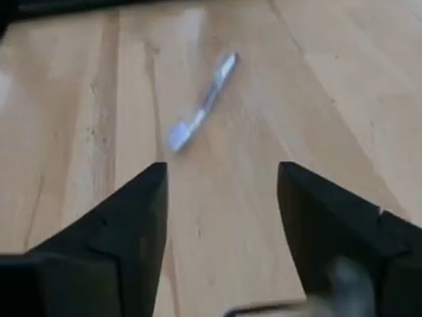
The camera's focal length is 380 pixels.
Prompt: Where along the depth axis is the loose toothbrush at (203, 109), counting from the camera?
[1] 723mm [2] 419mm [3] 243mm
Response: [2]

